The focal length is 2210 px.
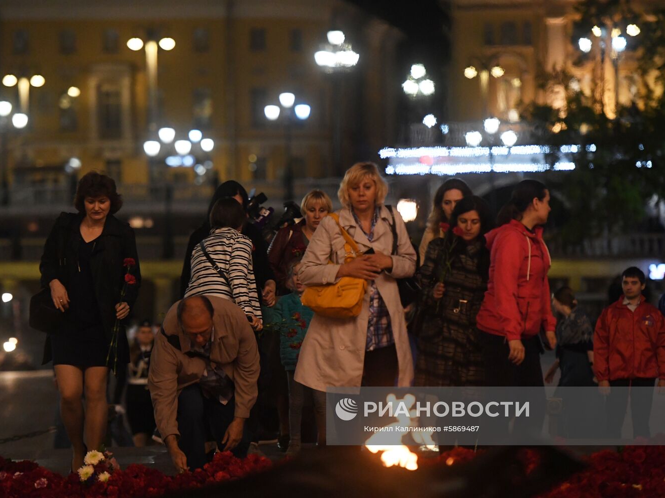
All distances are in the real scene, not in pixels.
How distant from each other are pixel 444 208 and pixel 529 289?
295 centimetres

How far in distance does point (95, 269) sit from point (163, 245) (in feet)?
205

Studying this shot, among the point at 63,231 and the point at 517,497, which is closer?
the point at 517,497

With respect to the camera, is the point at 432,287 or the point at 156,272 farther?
the point at 156,272

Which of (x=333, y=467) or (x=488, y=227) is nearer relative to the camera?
(x=333, y=467)

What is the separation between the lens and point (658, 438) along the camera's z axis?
1288cm

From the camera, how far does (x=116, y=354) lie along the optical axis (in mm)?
13824

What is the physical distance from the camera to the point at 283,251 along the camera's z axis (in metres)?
17.4

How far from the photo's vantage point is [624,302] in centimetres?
1679

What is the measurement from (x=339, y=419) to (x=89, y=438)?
1765 mm

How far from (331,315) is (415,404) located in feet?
5.22

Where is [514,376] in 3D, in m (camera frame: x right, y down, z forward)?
(1.14, 0.80, 13.85)

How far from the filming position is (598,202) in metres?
56.5

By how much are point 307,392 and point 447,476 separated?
34.3 ft

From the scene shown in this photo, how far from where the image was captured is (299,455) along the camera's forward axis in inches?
244

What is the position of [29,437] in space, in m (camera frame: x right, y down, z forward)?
(-2.76, 1.71, 20.10)

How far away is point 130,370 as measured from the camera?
2413cm

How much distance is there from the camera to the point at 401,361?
13220mm

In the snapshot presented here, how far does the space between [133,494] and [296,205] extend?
24.5 feet

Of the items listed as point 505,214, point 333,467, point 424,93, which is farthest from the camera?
point 424,93

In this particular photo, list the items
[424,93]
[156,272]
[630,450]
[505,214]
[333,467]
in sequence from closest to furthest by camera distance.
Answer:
[333,467] < [630,450] < [505,214] < [424,93] < [156,272]

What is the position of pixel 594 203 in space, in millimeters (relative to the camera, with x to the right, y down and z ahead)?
(6771, -1176, 57176)

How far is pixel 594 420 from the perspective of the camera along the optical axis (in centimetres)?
1802
